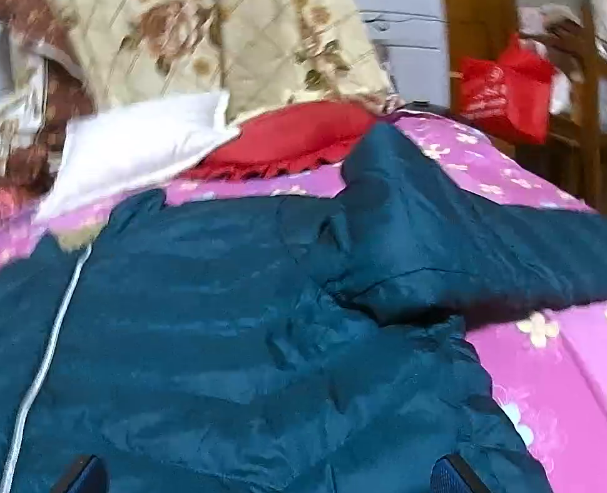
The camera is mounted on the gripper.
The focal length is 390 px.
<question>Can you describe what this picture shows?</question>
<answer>A dark teal padded jacket is spread out on a bed with a pink flowered sheet, with pillows, a floral curtain or cloth and a red bag behind it.</answer>
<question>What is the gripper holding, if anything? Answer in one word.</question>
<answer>Nothing</answer>
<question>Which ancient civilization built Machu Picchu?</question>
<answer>The Inca</answer>
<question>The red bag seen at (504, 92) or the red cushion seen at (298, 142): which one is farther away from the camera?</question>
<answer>the red bag</answer>
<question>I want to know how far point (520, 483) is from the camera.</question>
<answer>around 12.5cm</answer>
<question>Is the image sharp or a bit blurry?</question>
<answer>It is somewhat blurry and soft.</answer>
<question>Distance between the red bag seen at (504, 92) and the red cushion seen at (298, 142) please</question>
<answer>around 71.5cm</answer>
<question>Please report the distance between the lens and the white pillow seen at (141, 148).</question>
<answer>around 68.4cm</answer>
